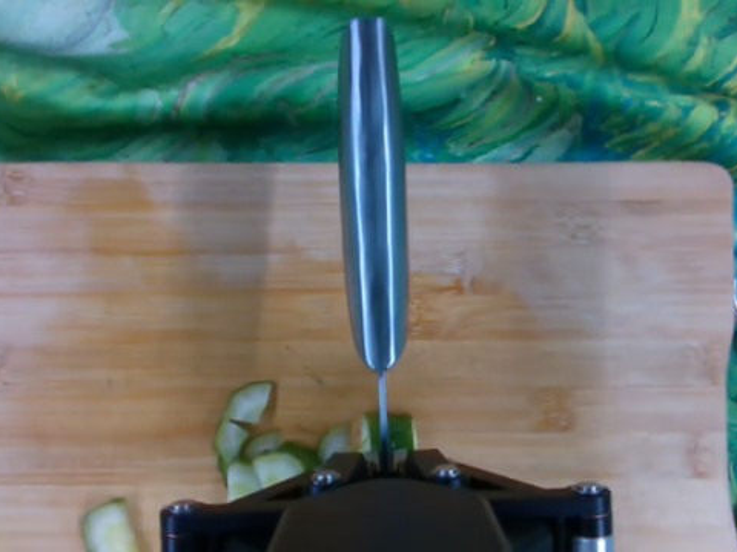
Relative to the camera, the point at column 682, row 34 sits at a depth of 0.32 m.
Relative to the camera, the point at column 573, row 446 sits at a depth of 0.30 m.
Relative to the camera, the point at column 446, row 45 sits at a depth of 0.30 m.
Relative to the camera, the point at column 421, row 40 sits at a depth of 0.30 m.
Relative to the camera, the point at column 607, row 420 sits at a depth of 0.30 m.
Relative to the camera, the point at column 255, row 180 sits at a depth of 0.31 m.
